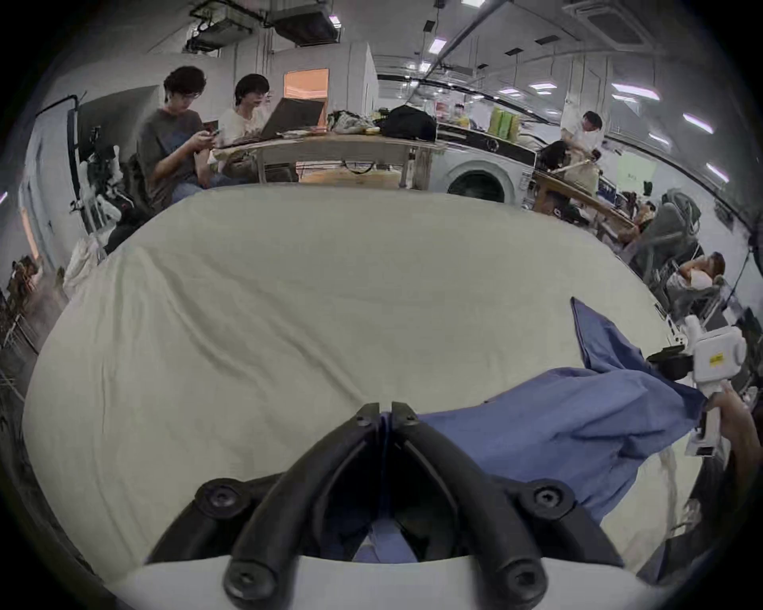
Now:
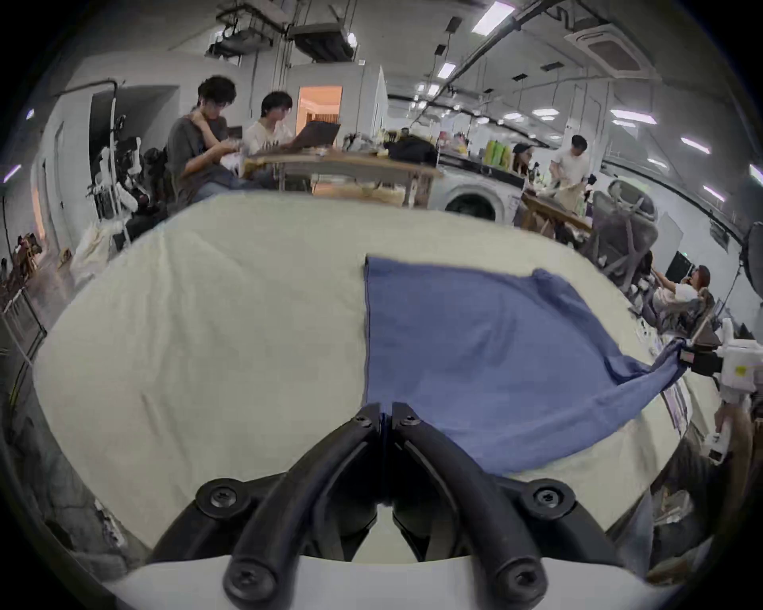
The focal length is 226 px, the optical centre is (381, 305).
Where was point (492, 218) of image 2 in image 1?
[501, 199]
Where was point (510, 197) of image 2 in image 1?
[519, 174]
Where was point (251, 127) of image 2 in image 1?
[226, 117]
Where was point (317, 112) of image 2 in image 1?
[305, 98]
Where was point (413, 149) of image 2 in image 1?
[408, 120]
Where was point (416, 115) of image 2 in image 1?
[408, 94]
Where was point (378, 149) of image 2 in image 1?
[367, 125]
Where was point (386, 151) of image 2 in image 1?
[377, 128]
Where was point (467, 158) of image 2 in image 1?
[471, 129]
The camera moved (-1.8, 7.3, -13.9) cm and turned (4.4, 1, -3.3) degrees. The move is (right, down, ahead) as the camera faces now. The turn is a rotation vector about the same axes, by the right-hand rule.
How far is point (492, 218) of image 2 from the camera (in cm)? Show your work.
Match in image 1: (501, 199)
Lens distortion: too large to triangulate
Depth ~ 127.5 cm
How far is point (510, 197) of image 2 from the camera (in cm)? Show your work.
Match in image 1: (519, 174)
Lens distortion: too large to triangulate
Depth ~ 115.0 cm
